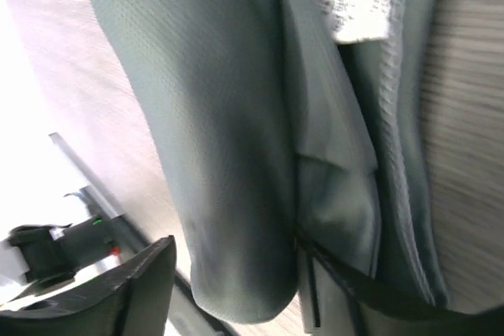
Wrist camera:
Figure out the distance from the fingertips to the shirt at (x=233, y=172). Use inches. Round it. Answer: 2
